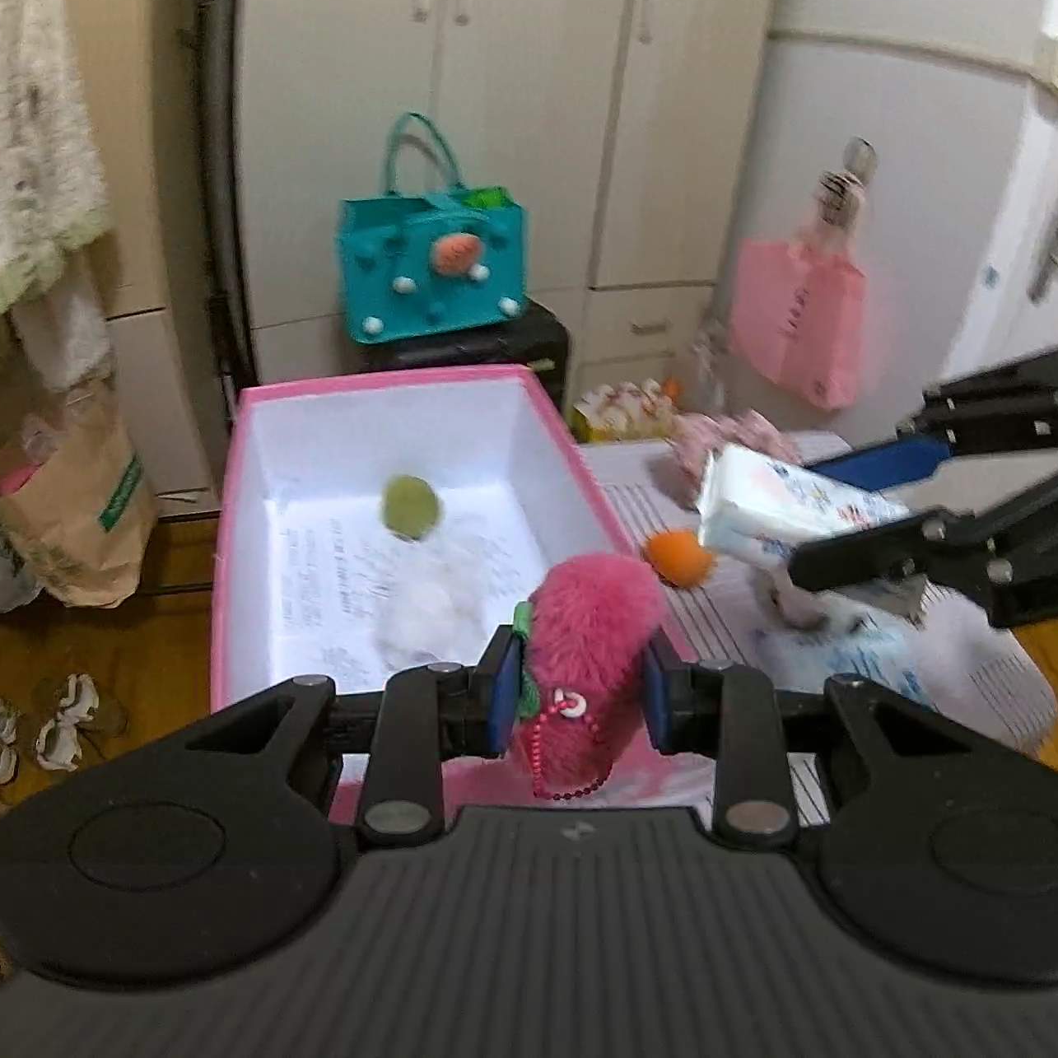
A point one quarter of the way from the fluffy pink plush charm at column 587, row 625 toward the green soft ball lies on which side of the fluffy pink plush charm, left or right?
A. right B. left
B
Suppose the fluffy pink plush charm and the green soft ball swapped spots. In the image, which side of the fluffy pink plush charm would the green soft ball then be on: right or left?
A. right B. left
A
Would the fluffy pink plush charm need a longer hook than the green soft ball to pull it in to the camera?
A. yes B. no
B
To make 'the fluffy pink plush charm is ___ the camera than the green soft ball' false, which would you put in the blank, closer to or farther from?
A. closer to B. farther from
B
